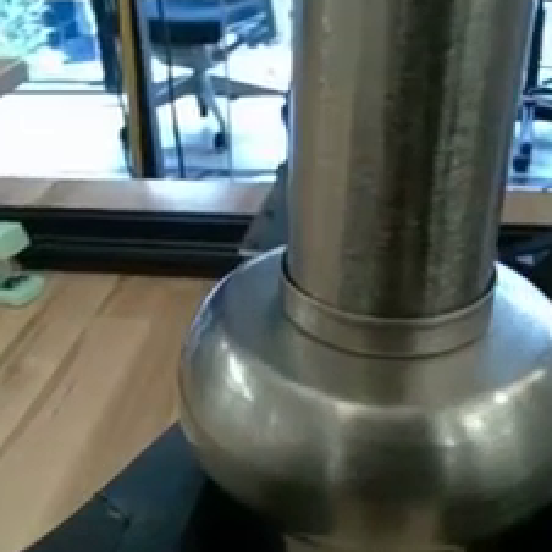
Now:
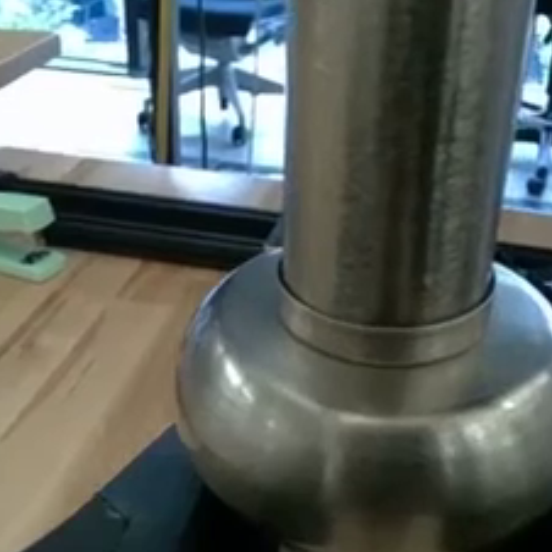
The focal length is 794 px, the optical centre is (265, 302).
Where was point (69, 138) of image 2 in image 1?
[46, 160]
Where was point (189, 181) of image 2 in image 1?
[168, 193]
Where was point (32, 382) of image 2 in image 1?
[18, 405]
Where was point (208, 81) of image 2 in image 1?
[184, 91]
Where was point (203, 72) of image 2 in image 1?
[175, 82]
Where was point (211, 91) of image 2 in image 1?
[187, 100]
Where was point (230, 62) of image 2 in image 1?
[206, 69]
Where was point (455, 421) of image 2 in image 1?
moved
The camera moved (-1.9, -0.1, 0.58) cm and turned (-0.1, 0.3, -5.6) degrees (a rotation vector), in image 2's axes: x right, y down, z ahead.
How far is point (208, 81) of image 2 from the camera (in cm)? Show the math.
Match in image 1: (184, 91)
Lens distortion: small
Corrected for the turn = (184, 91) rotated by (0.1, -0.3, 5.6) degrees = (201, 82)
Parallax in x = 201 - 208 = -7 px, too small to triangulate
Depth ~ 269.9 cm
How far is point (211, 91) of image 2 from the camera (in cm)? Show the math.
Match in image 1: (187, 100)
Lens distortion: small
Corrected for the turn = (187, 100) rotated by (0.1, -0.3, 5.6) degrees = (203, 92)
Parallax in x = 203 - 211 = -8 px, too small to triangulate
Depth ~ 277.0 cm
